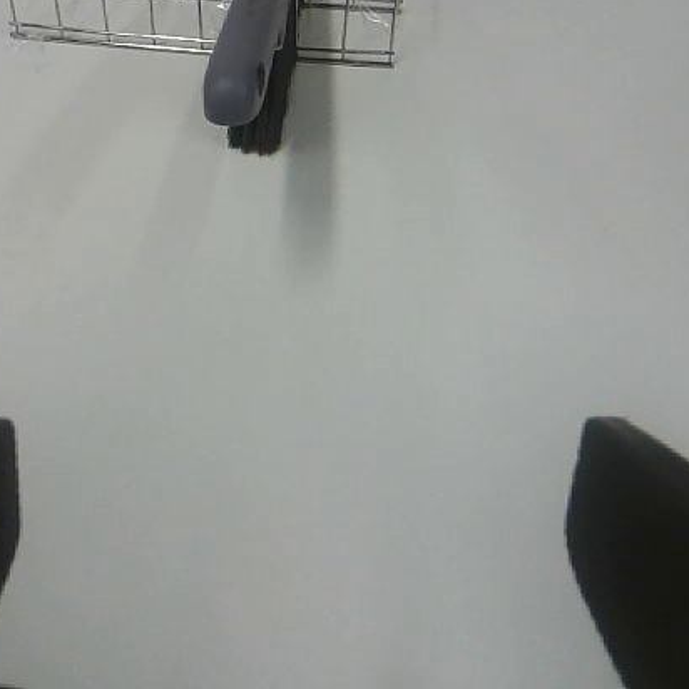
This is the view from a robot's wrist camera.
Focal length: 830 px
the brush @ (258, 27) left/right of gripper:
Left
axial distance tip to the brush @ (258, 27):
34.6 centimetres
